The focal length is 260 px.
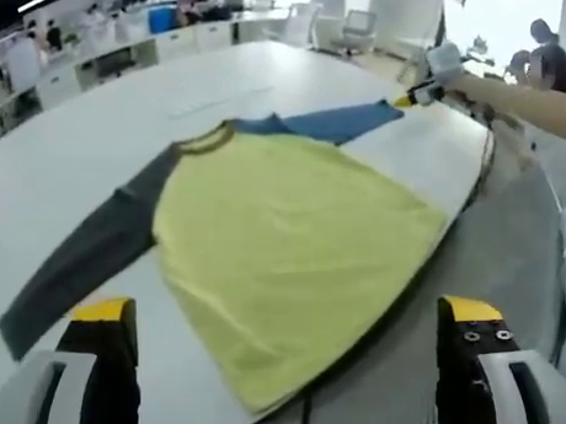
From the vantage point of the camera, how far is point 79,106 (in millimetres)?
657

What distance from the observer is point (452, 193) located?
0.40 meters

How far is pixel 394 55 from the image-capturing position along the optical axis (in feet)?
13.68

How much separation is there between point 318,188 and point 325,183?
1.8cm

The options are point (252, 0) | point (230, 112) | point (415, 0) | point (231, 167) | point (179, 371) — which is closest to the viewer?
point (179, 371)

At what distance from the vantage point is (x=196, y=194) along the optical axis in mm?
377

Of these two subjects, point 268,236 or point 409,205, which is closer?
point 268,236

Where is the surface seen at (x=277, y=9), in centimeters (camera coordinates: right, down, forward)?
(-11.7, -393.5, 397.1)

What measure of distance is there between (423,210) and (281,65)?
2.464ft

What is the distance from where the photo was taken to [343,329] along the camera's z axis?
249 millimetres

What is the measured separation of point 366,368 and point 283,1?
706.0 cm

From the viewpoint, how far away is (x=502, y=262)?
29.4cm

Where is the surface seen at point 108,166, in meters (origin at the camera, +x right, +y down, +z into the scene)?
(-0.342, -0.082, 0.424)

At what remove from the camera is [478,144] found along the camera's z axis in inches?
20.94

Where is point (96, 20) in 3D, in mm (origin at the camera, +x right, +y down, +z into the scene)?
(-3879, -3815, 3185)

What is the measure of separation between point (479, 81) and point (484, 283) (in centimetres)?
38.3

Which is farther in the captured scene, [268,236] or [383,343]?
[268,236]

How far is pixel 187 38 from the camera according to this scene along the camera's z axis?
6.328ft

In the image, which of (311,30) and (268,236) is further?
(311,30)

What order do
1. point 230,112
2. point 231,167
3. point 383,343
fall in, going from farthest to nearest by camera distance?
1. point 230,112
2. point 231,167
3. point 383,343

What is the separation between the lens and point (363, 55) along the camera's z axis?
13.340ft

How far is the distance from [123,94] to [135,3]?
17.626 ft

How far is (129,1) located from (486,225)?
20.639ft
